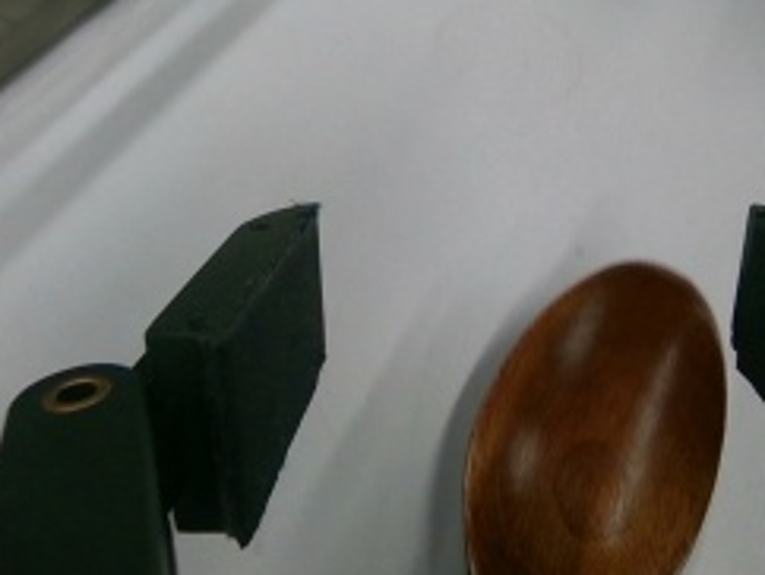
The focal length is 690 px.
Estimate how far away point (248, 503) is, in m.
0.069
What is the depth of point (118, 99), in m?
0.156
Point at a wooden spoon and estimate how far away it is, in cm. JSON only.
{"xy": [595, 453], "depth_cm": 12.0}
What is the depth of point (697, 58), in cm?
19.4
